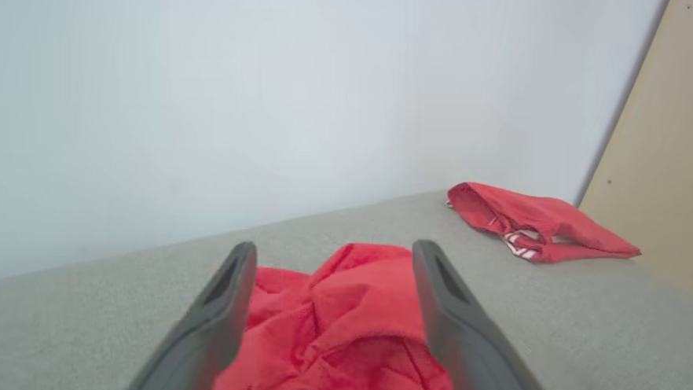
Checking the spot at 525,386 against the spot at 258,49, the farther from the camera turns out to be the spot at 258,49.
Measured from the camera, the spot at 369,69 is 620 millimeters away.
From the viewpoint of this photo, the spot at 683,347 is 334 millimeters away.
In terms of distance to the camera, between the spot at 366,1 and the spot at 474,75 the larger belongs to the spot at 474,75.
